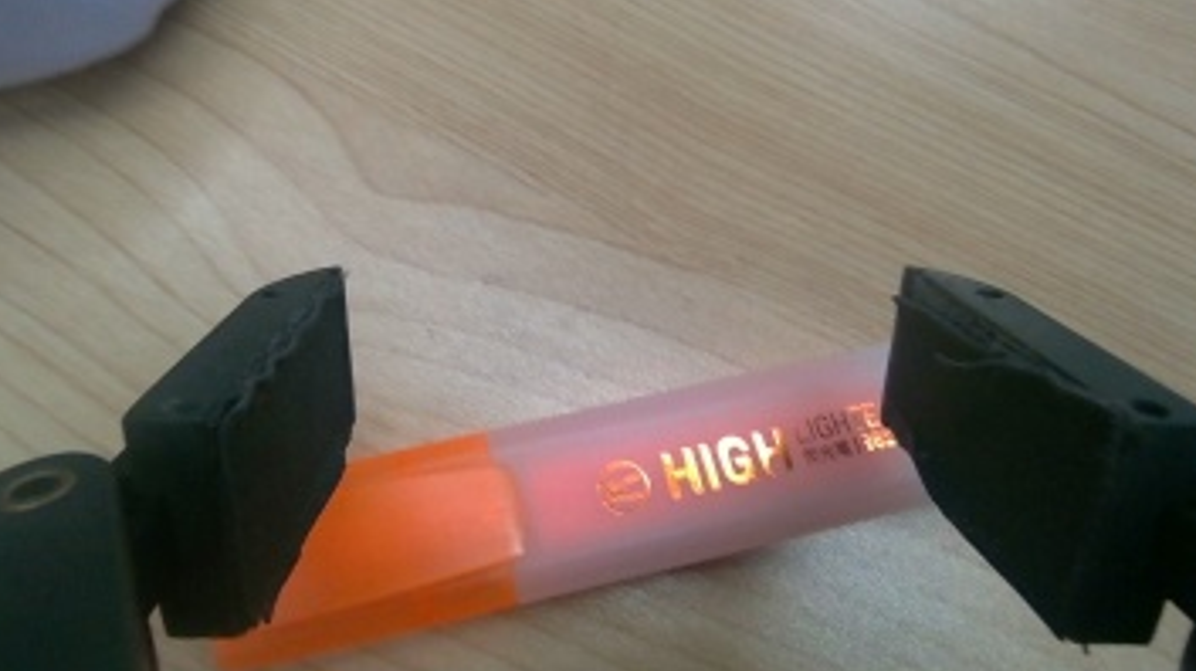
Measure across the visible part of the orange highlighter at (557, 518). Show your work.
Real size ≈ 2.4 cm
Edge pixels: (534, 423), (575, 591)
Size in the image = √((575 − 534)² + (591 − 423)²) = 173 px
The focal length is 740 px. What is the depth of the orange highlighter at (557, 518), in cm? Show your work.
Depth = focal length × real size / size in the image = 740 × 2.4 / 173 = 10.3 cm
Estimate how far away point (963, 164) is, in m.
0.147
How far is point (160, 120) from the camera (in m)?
0.137
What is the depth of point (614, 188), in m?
0.139
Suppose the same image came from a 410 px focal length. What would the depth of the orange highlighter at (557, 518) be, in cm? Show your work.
Depth = focal length × real size / size in the image = 410 × 2.4 / 173 = 5.7 cm
